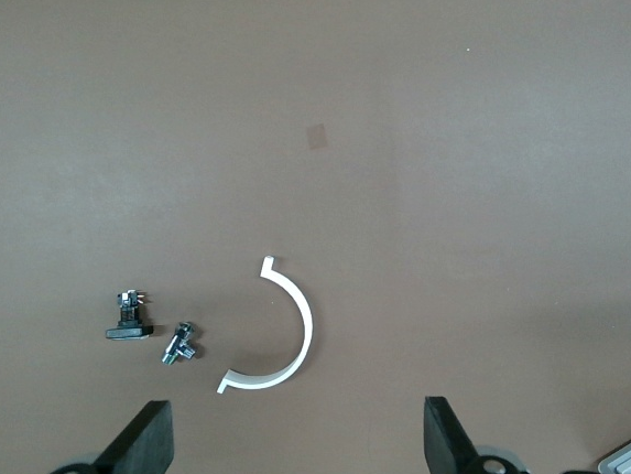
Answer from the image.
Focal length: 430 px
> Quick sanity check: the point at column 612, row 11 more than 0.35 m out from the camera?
yes
